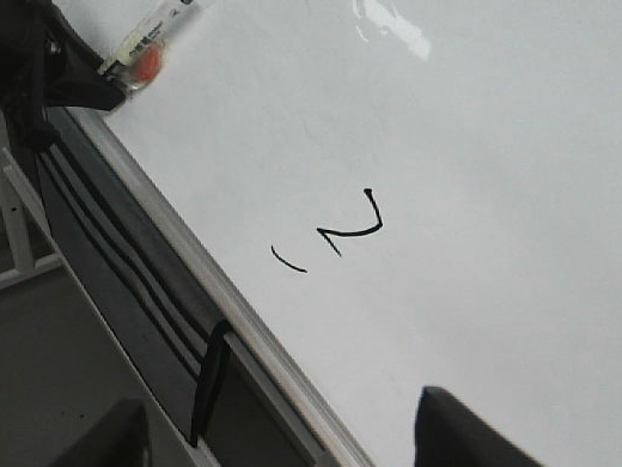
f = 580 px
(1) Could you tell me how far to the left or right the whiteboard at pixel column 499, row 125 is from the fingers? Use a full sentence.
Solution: To line the gripper up with the whiteboard at pixel column 499, row 125, it needs to move 0.111 metres to the right.
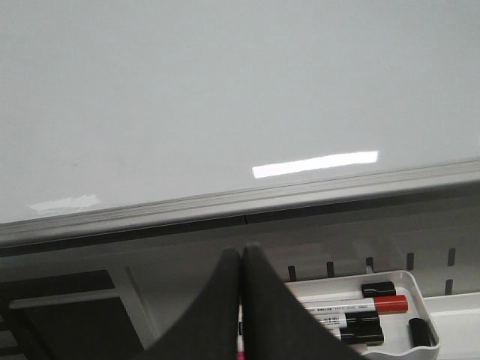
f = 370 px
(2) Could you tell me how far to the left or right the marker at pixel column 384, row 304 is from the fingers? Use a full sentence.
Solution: To line the gripper up with the marker at pixel column 384, row 304, it needs to move 0.139 metres to the right.
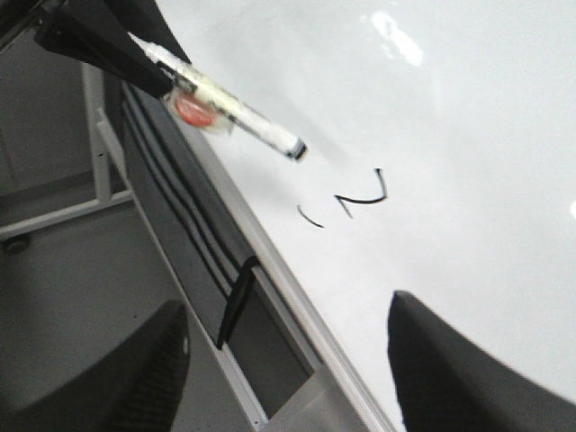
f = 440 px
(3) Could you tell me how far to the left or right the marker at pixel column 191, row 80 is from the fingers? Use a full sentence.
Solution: To line the gripper up with the marker at pixel column 191, row 80, it needs to move 0.053 metres to the left.
